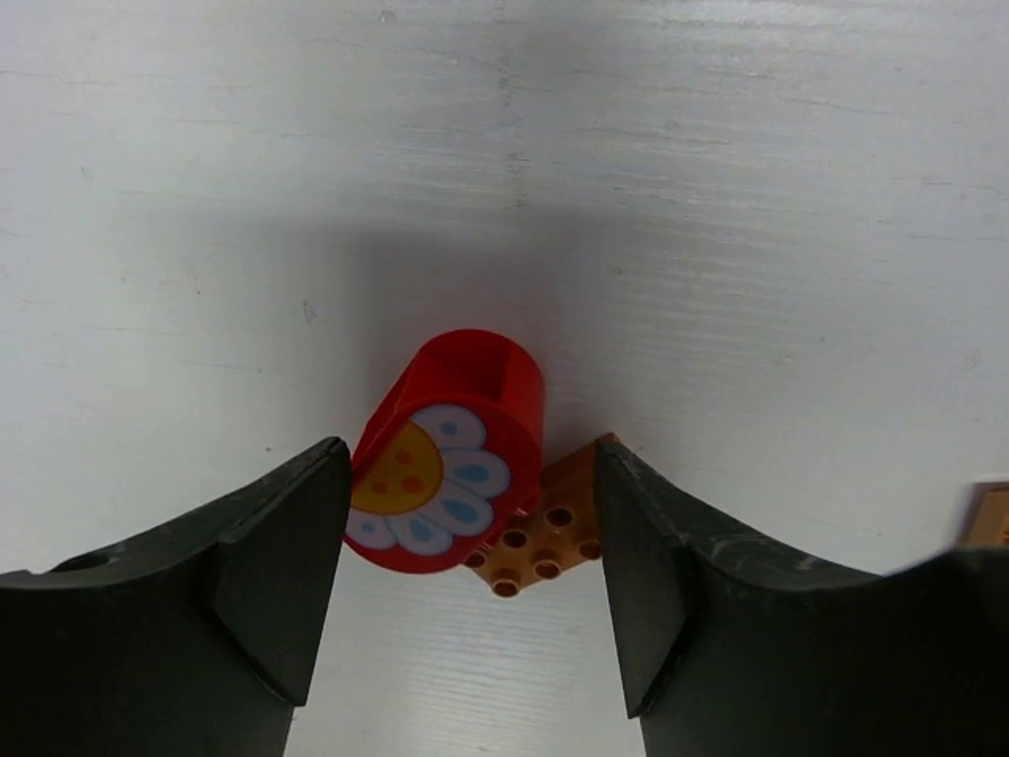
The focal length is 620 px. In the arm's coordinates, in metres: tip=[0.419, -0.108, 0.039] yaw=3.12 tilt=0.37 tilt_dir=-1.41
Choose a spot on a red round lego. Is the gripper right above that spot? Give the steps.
Red round lego: pixel (450, 450)
Where the gripper would land: (470, 454)
Error right in the picture ≈ -0.004 m
Error up in the picture ≈ 0.006 m
Picture right, in the arm's axes = (cos(yaw), sin(yaw)) = (cos(3.12), sin(3.12)) = (-1.000, 0.022)
Picture up, in the arm's axes = (-sin(yaw), cos(yaw)) = (-0.022, -1.000)
Move = error right × picture right + error up × picture up = -0.004 × (-1.000, 0.022) + 0.006 × (-0.022, -1.000) = (0.004, -0.006) m
Target = tip + move = (0.419, -0.108) + (0.004, -0.006) = (0.423, -0.114) m
Distance to move = √(0.004² + (-0.006)²) = 0.007 m
Lined up (within 0.02 m)? 0.007 < 0.02, so yes
